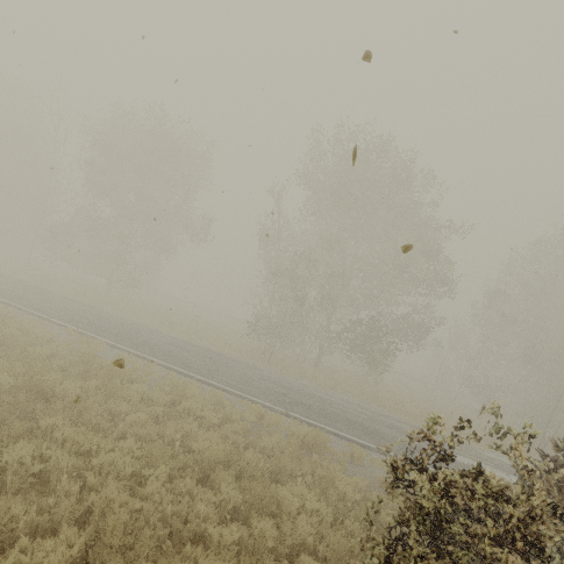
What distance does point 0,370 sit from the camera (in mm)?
7649

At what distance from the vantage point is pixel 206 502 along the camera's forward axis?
5497 mm

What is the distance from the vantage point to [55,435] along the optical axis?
5731 millimetres

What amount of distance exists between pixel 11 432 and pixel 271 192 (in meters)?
20.1

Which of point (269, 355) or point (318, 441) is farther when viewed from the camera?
point (269, 355)

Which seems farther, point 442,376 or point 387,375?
point 387,375

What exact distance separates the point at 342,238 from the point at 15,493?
25.0 metres

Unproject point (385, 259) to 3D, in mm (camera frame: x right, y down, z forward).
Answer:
(6796, -1340, 25880)

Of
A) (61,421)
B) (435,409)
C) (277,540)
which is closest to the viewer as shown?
(277,540)

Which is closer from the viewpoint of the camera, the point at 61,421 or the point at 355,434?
the point at 61,421

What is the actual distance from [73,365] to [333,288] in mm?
17637

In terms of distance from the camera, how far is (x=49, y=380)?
7.92 meters

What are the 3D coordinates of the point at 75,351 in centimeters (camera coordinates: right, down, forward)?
(-697, 237, 1174)

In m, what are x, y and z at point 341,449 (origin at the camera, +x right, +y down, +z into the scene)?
(1.80, 5.21, 11.33)

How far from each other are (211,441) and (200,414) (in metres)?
1.41

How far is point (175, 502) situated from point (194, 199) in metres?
32.4

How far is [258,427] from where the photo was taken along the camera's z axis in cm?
1073

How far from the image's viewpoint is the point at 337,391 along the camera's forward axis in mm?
21766

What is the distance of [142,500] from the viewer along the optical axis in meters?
5.57

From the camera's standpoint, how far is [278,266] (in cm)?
2443

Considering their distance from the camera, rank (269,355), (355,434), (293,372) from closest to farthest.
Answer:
(355,434)
(293,372)
(269,355)

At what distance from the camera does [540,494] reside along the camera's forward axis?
3602 millimetres
